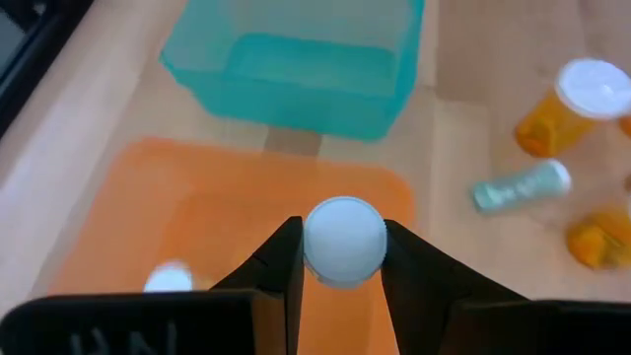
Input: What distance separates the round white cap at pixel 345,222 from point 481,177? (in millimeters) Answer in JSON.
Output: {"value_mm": 199}
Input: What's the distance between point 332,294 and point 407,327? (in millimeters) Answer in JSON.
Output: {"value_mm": 155}
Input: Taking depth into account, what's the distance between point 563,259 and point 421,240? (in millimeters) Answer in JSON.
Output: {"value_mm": 211}
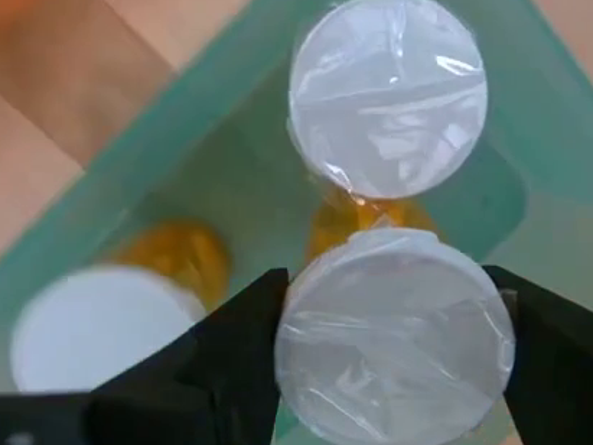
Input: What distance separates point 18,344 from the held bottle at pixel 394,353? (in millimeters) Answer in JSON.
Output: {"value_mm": 90}
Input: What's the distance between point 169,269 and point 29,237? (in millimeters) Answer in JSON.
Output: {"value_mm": 63}
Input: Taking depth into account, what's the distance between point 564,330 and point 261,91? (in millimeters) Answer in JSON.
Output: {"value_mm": 128}
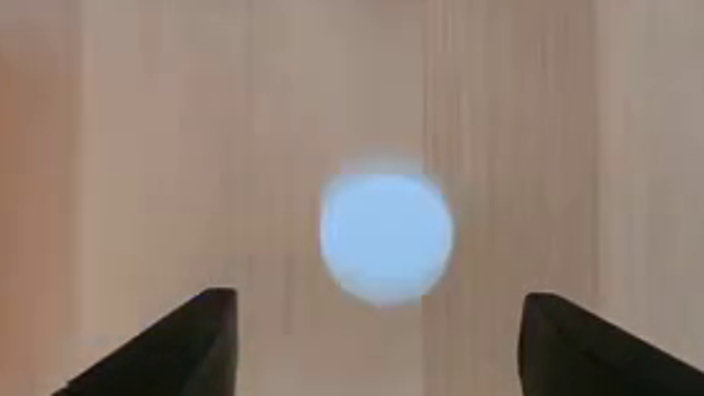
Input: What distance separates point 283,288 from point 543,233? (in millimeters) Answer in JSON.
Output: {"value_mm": 70}
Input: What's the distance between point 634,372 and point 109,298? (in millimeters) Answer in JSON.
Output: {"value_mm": 166}
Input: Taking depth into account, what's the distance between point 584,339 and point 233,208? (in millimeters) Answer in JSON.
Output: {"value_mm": 142}
